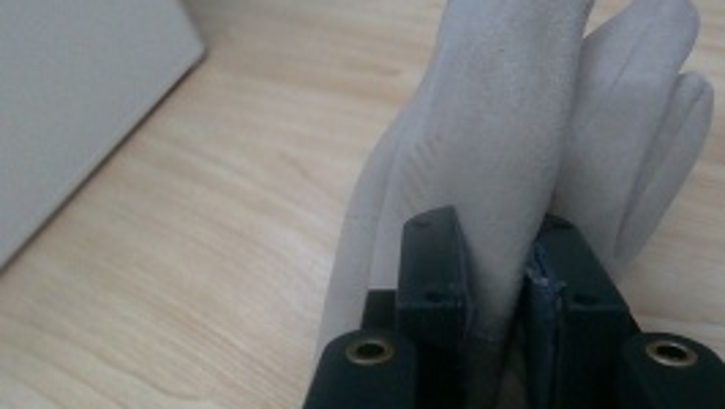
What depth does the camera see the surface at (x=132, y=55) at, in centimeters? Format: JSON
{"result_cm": 26.3}
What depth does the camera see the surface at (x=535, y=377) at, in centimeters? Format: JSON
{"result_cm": 8.1}
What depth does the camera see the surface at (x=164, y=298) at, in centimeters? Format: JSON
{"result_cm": 21.6}
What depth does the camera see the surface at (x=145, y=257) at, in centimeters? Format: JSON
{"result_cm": 22.9}
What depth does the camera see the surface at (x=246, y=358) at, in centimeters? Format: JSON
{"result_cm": 19.3}
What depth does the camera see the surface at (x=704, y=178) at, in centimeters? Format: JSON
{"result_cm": 19.3}
